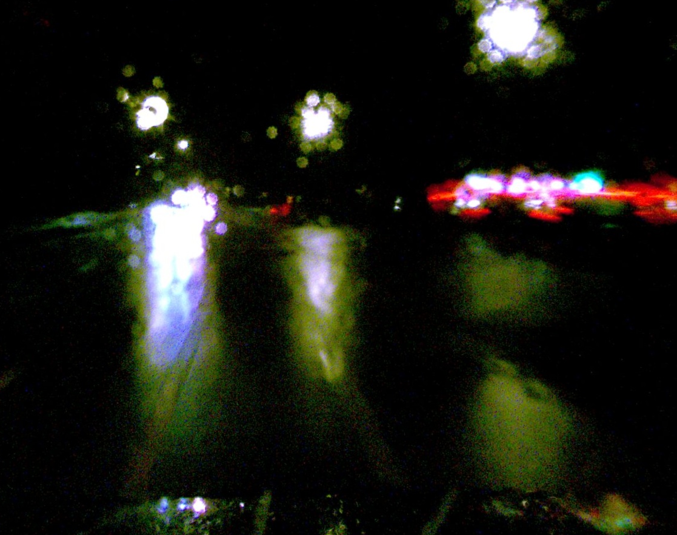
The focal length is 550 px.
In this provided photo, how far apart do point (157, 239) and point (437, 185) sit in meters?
23.4

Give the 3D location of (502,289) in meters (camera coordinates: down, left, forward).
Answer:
(0.39, -3.10, 11.41)

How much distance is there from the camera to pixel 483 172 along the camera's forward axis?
3132 centimetres

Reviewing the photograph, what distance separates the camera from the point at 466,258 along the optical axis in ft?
57.8

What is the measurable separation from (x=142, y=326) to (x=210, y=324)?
0.98 metres

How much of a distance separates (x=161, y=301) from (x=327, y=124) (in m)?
39.5

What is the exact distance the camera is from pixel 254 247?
20799 mm

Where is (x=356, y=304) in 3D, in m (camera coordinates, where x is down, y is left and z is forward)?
(0.61, -0.23, 9.49)

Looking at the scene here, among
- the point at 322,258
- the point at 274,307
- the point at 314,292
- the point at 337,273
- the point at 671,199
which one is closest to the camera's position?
the point at 274,307

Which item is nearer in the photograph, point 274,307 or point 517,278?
point 274,307

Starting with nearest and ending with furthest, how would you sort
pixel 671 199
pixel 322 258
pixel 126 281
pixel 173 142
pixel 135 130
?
pixel 126 281, pixel 322 258, pixel 135 130, pixel 671 199, pixel 173 142

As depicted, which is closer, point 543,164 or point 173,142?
point 543,164

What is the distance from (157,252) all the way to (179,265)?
4.75 metres

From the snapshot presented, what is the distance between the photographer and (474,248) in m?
21.0

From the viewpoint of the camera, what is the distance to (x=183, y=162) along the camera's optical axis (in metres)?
58.4

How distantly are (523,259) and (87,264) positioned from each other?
12983 mm

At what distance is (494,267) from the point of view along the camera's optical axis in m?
15.3

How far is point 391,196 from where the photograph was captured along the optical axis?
4132 centimetres

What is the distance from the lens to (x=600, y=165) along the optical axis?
23.9 metres

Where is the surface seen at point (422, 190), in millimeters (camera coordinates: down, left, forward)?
(-5302, -5404, 38352)

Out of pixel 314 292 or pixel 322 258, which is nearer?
pixel 314 292

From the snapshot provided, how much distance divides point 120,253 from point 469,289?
12.7 meters

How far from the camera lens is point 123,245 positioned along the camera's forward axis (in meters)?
21.9
